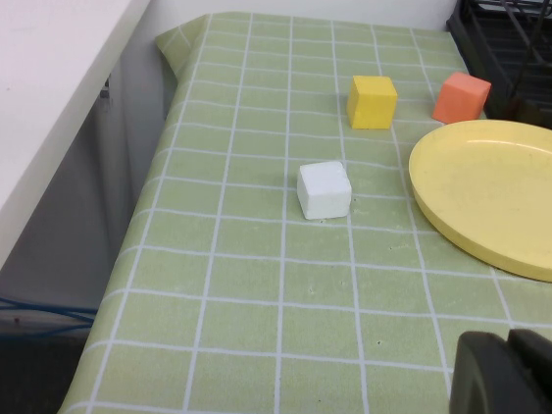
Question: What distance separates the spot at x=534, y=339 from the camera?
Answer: roughly 10.5 centimetres

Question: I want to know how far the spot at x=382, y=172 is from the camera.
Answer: roughly 51.5 centimetres

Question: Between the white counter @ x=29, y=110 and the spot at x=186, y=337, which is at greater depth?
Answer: the white counter @ x=29, y=110

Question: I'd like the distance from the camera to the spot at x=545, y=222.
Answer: roughly 46.5 centimetres

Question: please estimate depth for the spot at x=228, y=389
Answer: roughly 33.2 centimetres

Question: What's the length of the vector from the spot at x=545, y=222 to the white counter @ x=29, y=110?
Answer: roughly 41.2 centimetres

